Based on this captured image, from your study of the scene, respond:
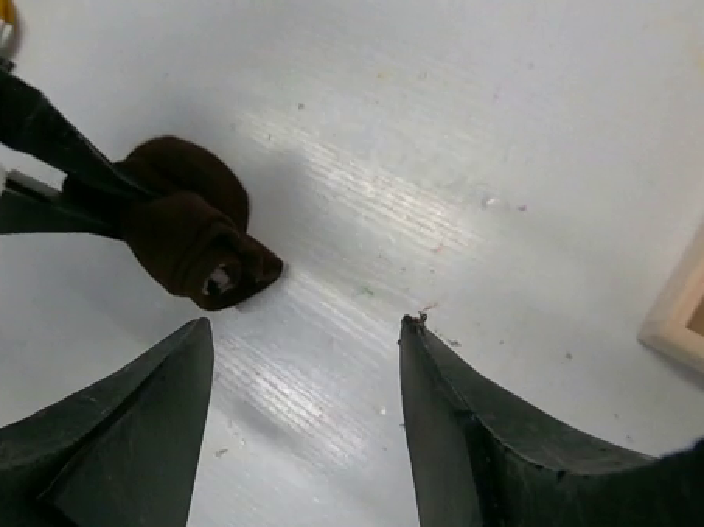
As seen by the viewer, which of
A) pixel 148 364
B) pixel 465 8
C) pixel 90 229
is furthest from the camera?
pixel 465 8

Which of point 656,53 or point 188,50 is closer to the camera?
point 656,53

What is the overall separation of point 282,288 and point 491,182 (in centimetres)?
11.1

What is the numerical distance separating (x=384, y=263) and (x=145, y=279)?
0.13 metres

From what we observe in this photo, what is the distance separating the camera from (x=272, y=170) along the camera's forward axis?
311mm

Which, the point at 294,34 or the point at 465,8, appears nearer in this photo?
the point at 465,8

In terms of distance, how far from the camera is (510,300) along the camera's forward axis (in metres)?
0.27

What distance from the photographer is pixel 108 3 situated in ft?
1.17

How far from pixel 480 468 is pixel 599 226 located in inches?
8.56

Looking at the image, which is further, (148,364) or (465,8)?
(465,8)

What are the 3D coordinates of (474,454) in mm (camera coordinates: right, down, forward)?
(15, 23, 74)

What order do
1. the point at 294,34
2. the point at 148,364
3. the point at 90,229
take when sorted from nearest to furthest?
the point at 148,364 → the point at 90,229 → the point at 294,34

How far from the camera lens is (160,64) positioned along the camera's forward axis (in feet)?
1.11

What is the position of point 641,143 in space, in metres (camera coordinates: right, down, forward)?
(0.123, -0.051, 0.264)

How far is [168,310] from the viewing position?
1.040 ft

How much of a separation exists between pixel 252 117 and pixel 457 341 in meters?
0.15

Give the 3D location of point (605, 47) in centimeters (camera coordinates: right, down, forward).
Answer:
(11.2, -9.6, 27.4)

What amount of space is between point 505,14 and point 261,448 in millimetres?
236

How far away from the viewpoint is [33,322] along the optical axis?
34.1cm

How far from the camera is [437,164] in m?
0.29

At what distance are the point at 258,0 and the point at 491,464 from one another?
1.029 ft

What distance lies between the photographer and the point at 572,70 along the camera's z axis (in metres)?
0.28

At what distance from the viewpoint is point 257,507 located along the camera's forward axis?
0.947 ft
